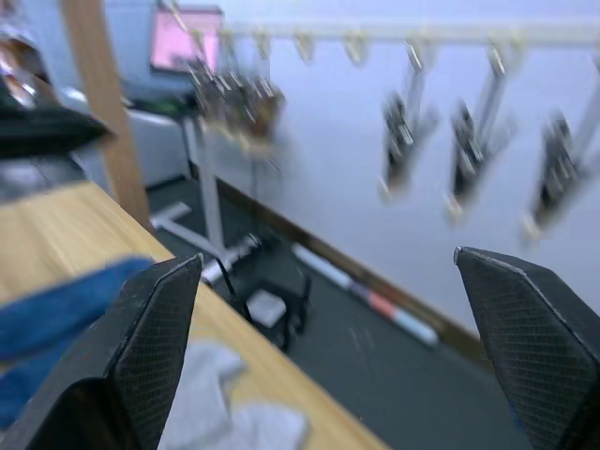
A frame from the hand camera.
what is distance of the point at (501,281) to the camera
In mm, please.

Around 85 mm.

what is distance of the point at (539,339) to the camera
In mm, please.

Around 70 mm.

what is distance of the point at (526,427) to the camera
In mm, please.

Around 73 mm.

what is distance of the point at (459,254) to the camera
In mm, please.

Around 110 mm.

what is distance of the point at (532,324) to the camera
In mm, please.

Around 72 mm.

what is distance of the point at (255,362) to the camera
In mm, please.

Around 331 mm.

